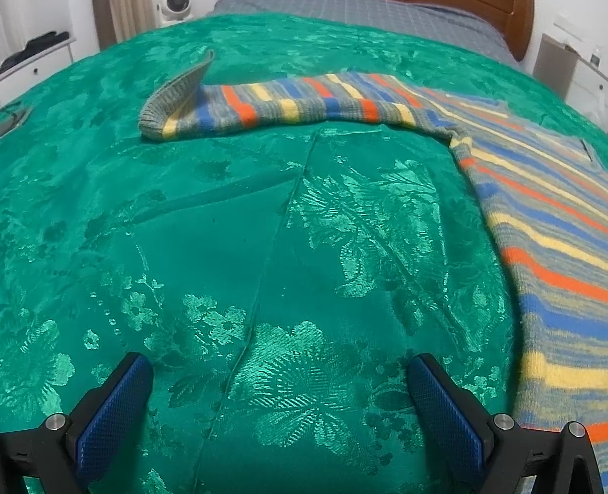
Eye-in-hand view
<question>What depth would a depth sensor at the camera report for the green bedspread at (194, 247)? Roughly is fine. Spell it out.</question>
<answer>One hundred thirteen millimetres.</answer>
